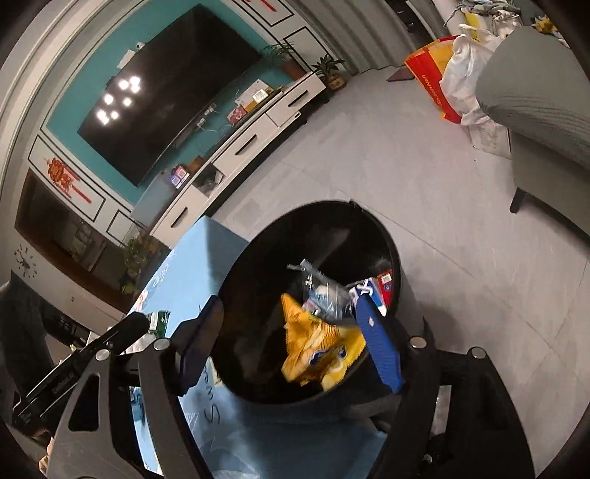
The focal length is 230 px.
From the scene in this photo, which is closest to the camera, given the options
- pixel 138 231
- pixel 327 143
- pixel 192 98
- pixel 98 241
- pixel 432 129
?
pixel 432 129

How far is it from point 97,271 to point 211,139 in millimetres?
2603

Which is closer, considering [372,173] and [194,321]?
[194,321]

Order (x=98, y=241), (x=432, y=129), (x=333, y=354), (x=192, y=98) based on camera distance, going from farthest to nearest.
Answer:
(x=98, y=241) > (x=192, y=98) > (x=432, y=129) > (x=333, y=354)

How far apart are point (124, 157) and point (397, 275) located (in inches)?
89.52

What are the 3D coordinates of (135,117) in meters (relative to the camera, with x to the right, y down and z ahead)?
(-1.379, -1.084, 1.445)

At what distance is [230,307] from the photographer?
0.28 m

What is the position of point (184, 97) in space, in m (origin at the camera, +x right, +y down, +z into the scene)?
(-0.940, -1.244, 1.541)

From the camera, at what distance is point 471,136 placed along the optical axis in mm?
561

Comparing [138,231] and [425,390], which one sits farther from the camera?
[138,231]

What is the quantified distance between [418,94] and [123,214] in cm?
266.4

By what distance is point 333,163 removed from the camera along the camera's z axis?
3.770ft

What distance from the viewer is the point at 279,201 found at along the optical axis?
129.4 centimetres

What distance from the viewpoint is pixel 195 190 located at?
1736 millimetres

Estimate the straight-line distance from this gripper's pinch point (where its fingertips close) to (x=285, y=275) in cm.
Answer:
19.2

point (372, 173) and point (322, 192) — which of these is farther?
point (322, 192)

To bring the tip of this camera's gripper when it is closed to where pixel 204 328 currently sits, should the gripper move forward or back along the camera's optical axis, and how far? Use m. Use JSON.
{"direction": "back", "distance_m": 0.039}

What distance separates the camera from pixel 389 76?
1.40 m

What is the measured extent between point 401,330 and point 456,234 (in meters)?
0.61

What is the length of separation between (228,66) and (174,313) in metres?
2.08

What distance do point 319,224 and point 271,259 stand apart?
0.272ft

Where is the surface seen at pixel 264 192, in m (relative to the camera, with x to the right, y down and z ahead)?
(-0.182, -0.316, 1.490)

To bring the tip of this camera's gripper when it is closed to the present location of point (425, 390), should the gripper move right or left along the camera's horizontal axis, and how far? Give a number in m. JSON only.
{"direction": "right", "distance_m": 0.039}

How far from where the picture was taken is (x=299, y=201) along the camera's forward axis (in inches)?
45.18

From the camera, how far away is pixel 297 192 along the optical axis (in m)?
1.22

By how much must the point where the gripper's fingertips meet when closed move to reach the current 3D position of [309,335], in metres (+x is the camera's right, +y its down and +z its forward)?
(0.018, 0.067, 0.101)

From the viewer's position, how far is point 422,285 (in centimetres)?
52.5
